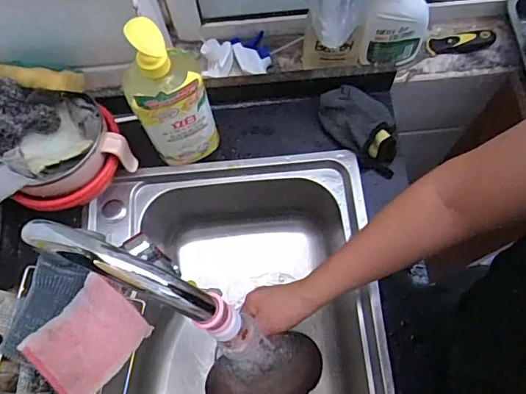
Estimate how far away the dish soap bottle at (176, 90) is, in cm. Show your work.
Opposite edges: (140, 15), (181, 165)
Actual size across the line of sight ≈ 20.2 cm
Apparent size = √((181 − 140)² + (165 − 15)²) = 156 px
Focal length ≈ 470 px
Depth = focal length × actual size ÷ apparent size = 470 × 20.2 ÷ 156 = 60.9 cm
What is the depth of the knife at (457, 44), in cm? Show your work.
Opposite edges: (425, 48), (496, 38)
Actual size across the line of sight ≈ 11.8 cm
Apparent size = √((496 − 425)² + (48 − 38)²) = 72 px
Depth = focal length × actual size ÷ apparent size = 470 × 11.8 ÷ 72 = 77.0 cm
